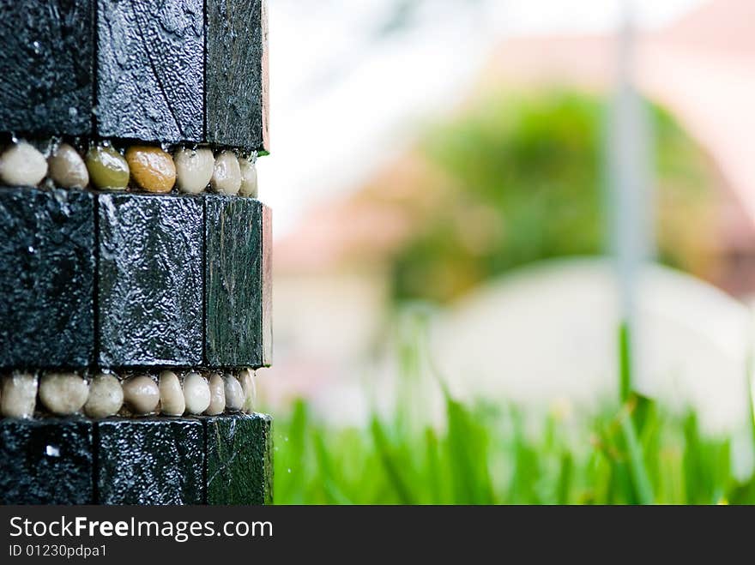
<question>Measured side to side, is the tan pebble at (151, 168) larger than 4 centimetres? Answer in JSON.</question>
<answer>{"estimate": false}</answer>
<question>Wider than 4 centimetres? I mean the white pebble at (63, 393). Answer in JSON.</question>
<answer>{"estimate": false}</answer>
<question>What's the as-the-crow-flies distance from the tan pebble at (151, 168) to the white pebble at (63, 393), in cm? Answer in JSON.</question>
<answer>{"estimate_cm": 11.2}</answer>
<question>Estimate depth: the white pebble at (63, 393). (in cm) Answer in JSON.</question>
<answer>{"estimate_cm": 77.1}</answer>
